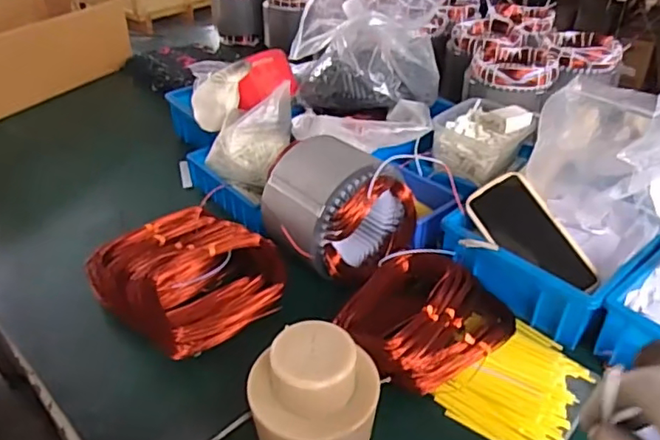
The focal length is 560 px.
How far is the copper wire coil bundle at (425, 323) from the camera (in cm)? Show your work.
Edge pixels: (378, 265), (480, 360)
Physical span across the line of sight ≈ 15.7 cm
Span in the image = √((480 − 378)² + (360 − 265)²) = 139 px
Depth = focal length × physical span ÷ span in the image = 560 × 15.7 ÷ 139 = 63.3 cm
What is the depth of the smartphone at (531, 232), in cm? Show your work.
Edge pixels: (496, 177), (586, 292)
Physical span across the line of sight ≈ 17.6 cm
Span in the image = √((586 − 496)² + (292 − 177)²) = 146 px
Depth = focal length × physical span ÷ span in the image = 560 × 17.6 ÷ 146 = 67.5 cm
